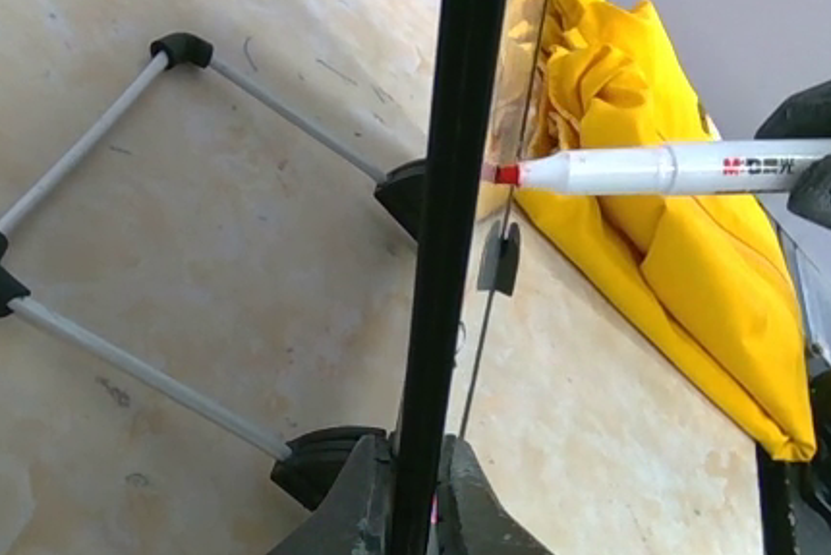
Hey, can you tell me whether the yellow cloth @ <681, 262> is closer to the camera or farther from it than the marker @ <698, 167>?
Farther
Please indicate whether the yellow cloth @ <681, 262> is to the right or left of the gripper jaws in the image.
Right
which way from the marker @ <698, 167> is the gripper in the image, left or right?
Left
